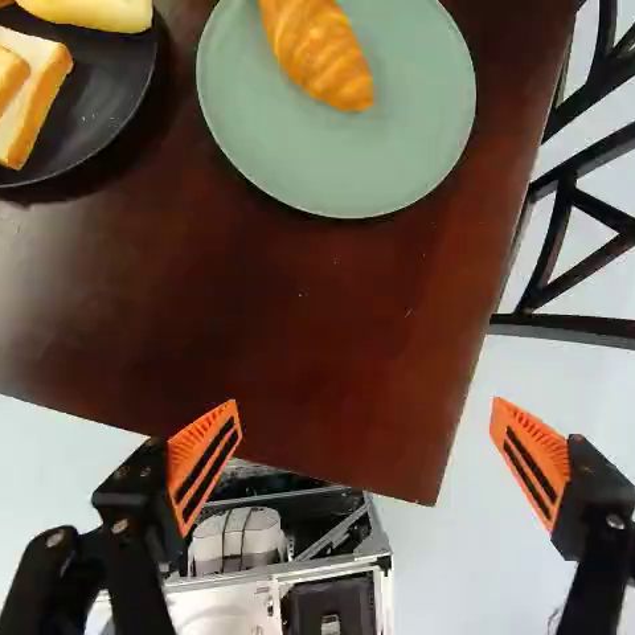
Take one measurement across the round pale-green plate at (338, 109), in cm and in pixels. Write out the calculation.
True size ≈ 25.6 cm
Endpoints: (201, 109), (474, 109)
Apparent size = 474 - 201 = 273 px
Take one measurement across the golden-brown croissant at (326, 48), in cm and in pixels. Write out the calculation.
True size ≈ 7.2 cm
Endpoints: (280, 67), (356, 37)
Apparent size = √((356 - 280)² + (67 - 37)²) = 82 px
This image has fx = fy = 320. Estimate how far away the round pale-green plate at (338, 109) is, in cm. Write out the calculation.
Depth = focal length · true size / apparent size = 320 · 25.6 / 273 = 30.0 cm
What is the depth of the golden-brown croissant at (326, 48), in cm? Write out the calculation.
Depth = focal length · true size / apparent size = 320 · 7.2 / 82 = 28.1 cm
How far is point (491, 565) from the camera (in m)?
1.08
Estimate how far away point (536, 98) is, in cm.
33.3
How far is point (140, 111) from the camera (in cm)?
28.4
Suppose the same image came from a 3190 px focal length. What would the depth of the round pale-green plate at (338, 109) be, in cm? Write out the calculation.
Depth = focal length · true size / apparent size = 3190 · 25.6 / 273 = 299.1 cm
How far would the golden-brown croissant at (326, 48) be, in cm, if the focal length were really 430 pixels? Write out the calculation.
Depth = focal length · true size / apparent size = 430 · 7.2 / 82 = 37.8 cm
